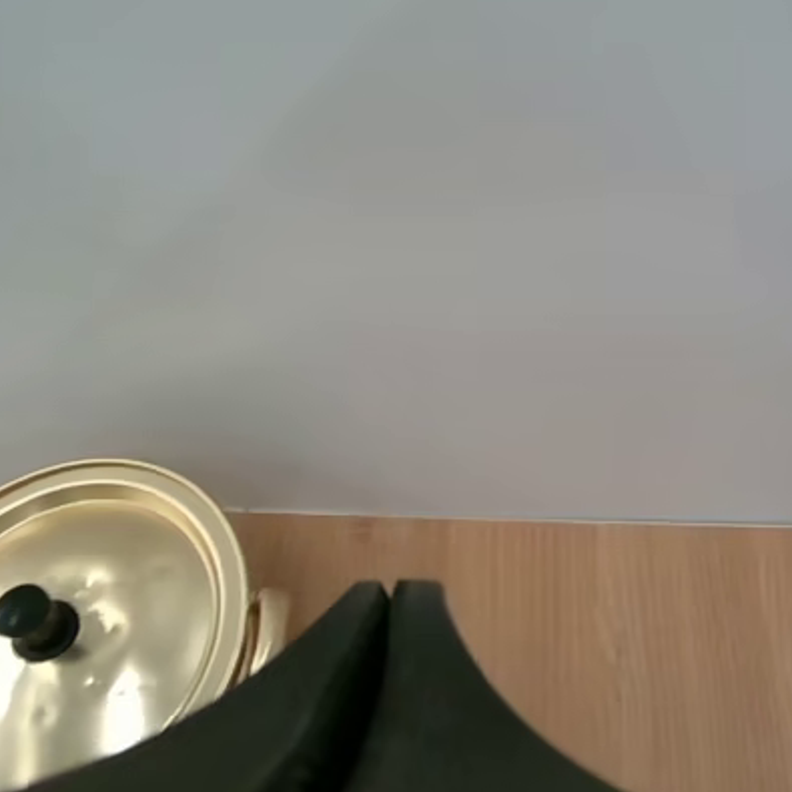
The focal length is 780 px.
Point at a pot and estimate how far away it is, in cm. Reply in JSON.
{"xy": [83, 610], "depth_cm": 34.0}
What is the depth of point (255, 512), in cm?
46.0
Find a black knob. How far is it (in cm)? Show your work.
Location: (43, 626)
Edges: (6, 591), (65, 651)
Size in pixels = sqrt((65 - 6)**2 + (651 - 591)**2) = 84 px
True size ~ 3.4 cm
Depth = focal length * true size / size in pixels = 780 * 3.4 / 84 = 31.6 cm
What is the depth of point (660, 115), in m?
0.242
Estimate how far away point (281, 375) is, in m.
0.359
